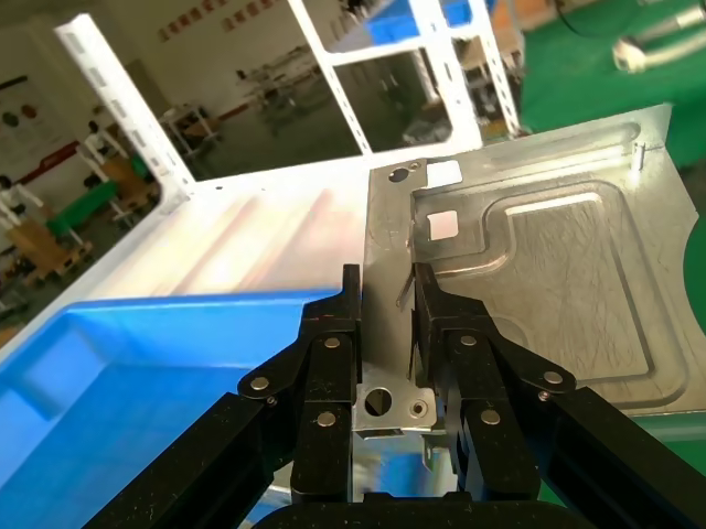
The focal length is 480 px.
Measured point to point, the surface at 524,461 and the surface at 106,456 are 32.7 cm apart.
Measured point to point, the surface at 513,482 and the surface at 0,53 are 617.4 cm apart.
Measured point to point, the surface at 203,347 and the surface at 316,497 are 29.3 cm apart.
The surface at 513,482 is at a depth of 7.7 cm.
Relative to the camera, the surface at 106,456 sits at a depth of 32.3 cm.
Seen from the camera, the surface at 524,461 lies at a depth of 8.1 cm.
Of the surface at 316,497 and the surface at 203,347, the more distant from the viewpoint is the surface at 203,347.
